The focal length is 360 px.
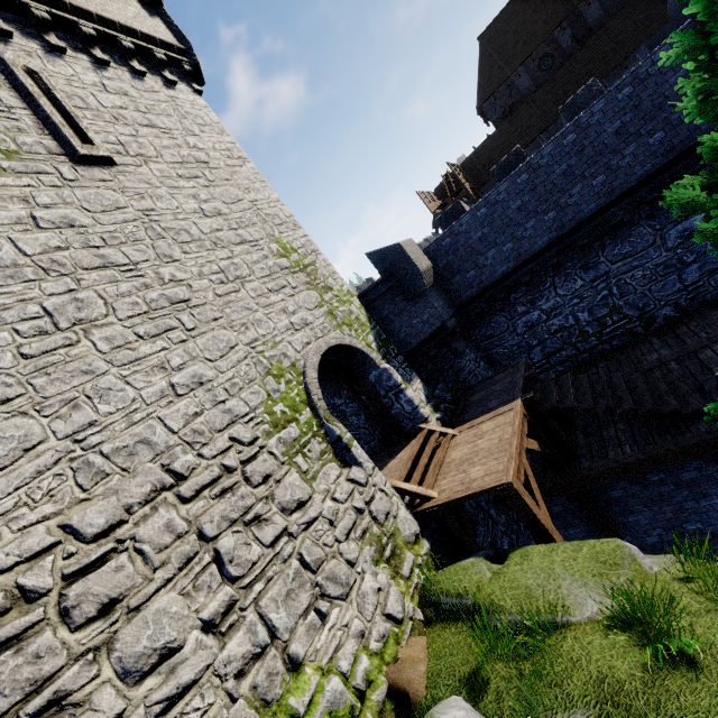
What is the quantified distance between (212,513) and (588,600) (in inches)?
218

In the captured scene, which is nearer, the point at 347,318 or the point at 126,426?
the point at 126,426

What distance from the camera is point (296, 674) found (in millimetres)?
4555

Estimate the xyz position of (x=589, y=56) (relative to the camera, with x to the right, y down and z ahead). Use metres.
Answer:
(18.16, -23.82, 28.28)

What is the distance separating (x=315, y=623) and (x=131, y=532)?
278 centimetres

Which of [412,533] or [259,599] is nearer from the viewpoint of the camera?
[259,599]

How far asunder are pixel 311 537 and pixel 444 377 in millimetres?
8368

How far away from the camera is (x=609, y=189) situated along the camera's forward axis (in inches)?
421

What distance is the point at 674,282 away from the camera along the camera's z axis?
11289 millimetres

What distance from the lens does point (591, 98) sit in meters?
13.2

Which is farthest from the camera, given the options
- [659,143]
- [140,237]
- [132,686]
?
[659,143]

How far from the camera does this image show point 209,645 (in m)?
4.21

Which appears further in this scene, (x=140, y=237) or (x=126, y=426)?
(x=140, y=237)

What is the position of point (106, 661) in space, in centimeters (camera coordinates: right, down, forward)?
(-254, 304, 361)

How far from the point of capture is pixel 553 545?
6.25 metres

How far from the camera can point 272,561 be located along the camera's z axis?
5285 millimetres

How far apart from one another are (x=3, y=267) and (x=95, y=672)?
539 cm

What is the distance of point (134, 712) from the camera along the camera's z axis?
11.4ft

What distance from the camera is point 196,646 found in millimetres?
4141

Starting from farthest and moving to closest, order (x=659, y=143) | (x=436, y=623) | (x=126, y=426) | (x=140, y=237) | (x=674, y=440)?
(x=659, y=143), (x=674, y=440), (x=140, y=237), (x=436, y=623), (x=126, y=426)

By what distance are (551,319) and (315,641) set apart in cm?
1247

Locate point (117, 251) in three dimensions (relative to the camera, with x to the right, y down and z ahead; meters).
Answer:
(-4.45, -1.97, 6.61)

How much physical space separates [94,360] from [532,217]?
1251 centimetres
